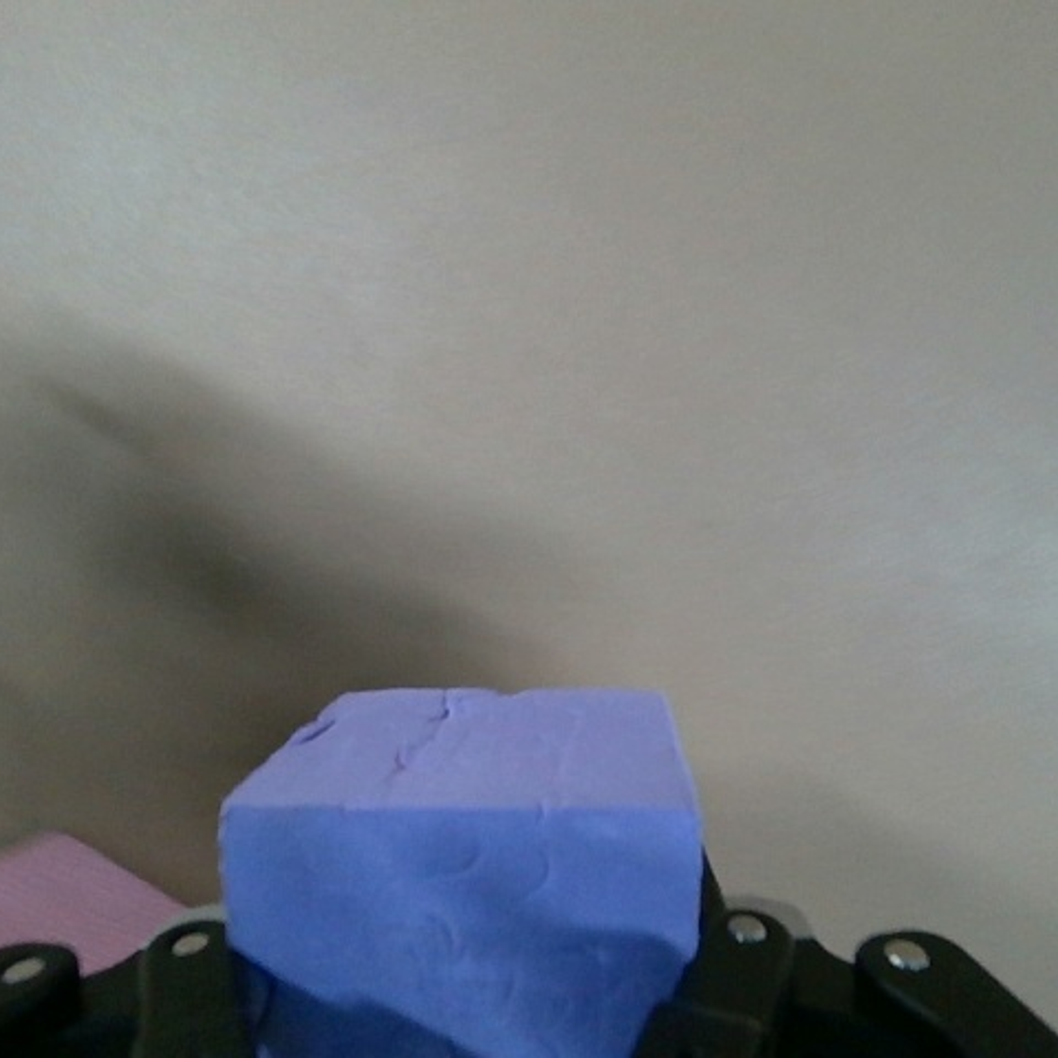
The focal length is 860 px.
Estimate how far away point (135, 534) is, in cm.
28.4
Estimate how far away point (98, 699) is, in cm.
28.5
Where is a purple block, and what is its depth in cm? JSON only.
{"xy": [466, 869], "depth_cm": 10.6}
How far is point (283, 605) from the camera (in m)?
0.276
